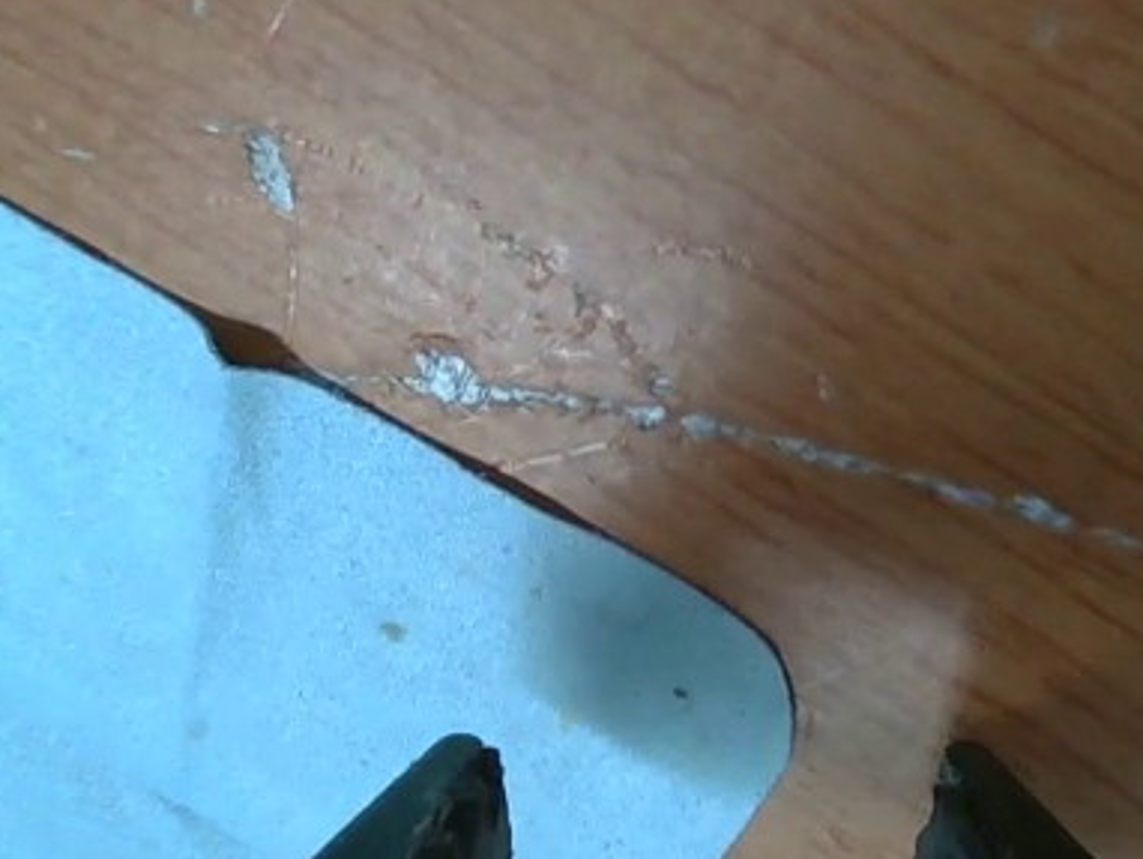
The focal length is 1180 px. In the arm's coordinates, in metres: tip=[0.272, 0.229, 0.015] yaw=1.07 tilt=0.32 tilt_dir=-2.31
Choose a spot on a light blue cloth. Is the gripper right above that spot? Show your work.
Light blue cloth: at (109, 612)
Where the gripper would land: (734, 738)
Offset right in the picture ≈ -0.066 m
Offset up in the picture ≈ 0.000 m
Picture right, in the arm's axes = (cos(yaw), sin(yaw)) = (cos(1.07), sin(1.07)) = (0.480, 0.877)
Picture up, in the arm's axes = (-sin(yaw), cos(yaw)) = (-0.877, 0.480)
Move = offset right × picture right + offset up × picture up = -0.066 × (0.480, 0.877) + 0.000 × (-0.877, 0.480) = (-0.032, -0.058) m
New position = tip + move = (0.272, 0.229) + (-0.032, -0.058) = (0.240, 0.171) m
Length of the move = √((-0.032)² + (-0.058)²) = 0.066 m
Lined up (within 0.02 m)? 0.066 ≥ 0.02, so no
